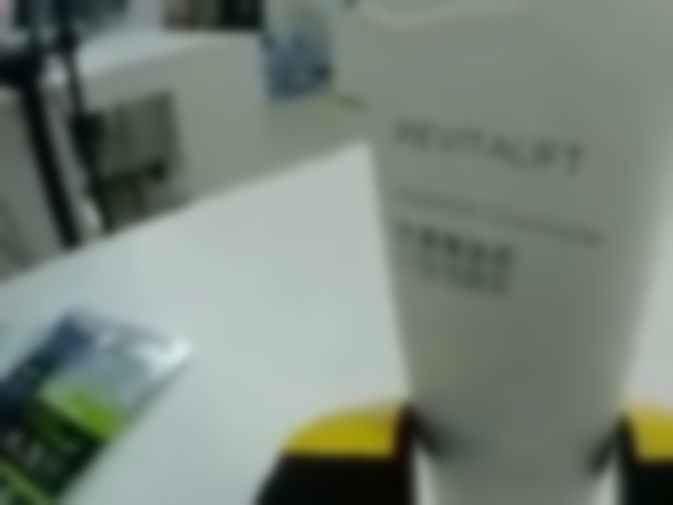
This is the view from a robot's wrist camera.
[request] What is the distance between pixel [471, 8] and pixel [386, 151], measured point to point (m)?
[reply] roughly 0.028 m
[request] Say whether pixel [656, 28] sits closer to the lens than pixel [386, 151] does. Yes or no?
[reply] yes
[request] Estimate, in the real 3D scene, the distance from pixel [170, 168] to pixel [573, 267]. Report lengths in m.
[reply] roughly 2.029 m
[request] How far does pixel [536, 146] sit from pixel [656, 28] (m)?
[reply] roughly 0.024 m
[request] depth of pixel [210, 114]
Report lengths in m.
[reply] roughly 1.862 m
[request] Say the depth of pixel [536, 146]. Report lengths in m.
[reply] roughly 0.068 m
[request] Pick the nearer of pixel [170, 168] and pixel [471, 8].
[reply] pixel [471, 8]
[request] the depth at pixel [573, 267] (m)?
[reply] roughly 0.072 m
